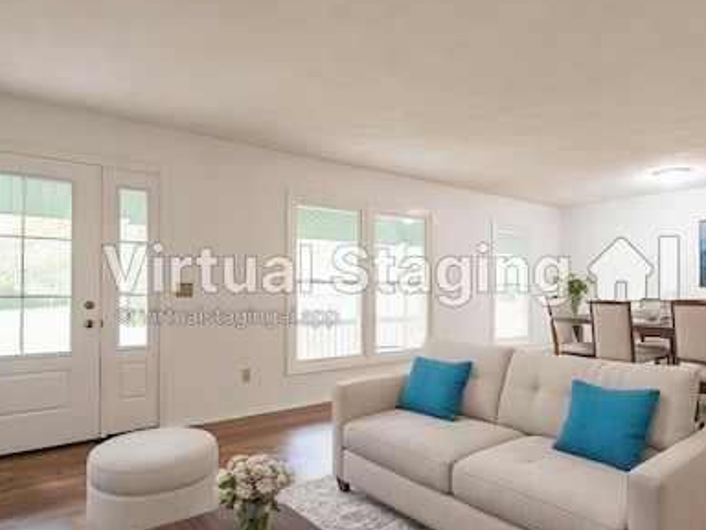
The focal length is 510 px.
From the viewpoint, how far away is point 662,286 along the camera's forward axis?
247 inches

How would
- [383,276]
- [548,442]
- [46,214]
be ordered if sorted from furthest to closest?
1. [383,276]
2. [46,214]
3. [548,442]

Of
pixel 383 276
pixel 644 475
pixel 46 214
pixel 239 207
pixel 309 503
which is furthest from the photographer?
pixel 383 276

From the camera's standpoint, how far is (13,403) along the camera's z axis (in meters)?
3.64

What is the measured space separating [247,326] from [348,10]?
2.98m

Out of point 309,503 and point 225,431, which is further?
point 225,431

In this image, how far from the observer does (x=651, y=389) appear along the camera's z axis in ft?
6.72

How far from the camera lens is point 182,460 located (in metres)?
2.38

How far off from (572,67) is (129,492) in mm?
3126

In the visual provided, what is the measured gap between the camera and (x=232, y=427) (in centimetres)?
423

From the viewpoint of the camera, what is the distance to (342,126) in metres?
4.06

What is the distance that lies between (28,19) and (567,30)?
2583 millimetres

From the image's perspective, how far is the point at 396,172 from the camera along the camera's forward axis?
5610 millimetres

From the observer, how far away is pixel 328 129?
417cm

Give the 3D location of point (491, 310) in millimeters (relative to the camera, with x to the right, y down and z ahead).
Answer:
(1892, 610, 6721)

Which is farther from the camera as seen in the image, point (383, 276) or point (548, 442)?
point (383, 276)

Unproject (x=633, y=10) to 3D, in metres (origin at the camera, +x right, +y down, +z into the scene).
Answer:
(1.28, -1.15, 2.24)

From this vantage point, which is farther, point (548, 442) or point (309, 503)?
point (309, 503)

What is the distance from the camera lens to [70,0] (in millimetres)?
2422

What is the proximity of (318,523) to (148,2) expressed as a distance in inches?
101

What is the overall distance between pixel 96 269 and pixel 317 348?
6.92 feet

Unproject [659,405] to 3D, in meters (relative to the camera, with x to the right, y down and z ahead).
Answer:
(1.30, 0.60, 2.04)

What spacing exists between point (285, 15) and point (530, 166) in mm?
3440
